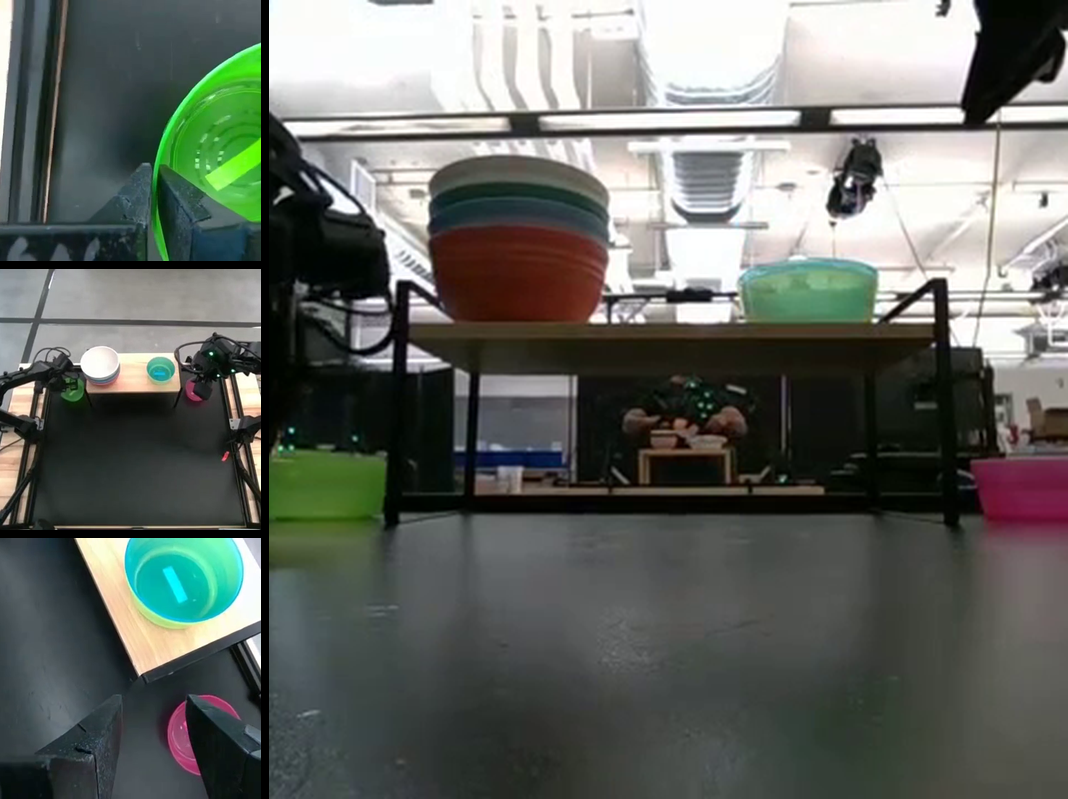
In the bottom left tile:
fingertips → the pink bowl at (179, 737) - 31.2cm
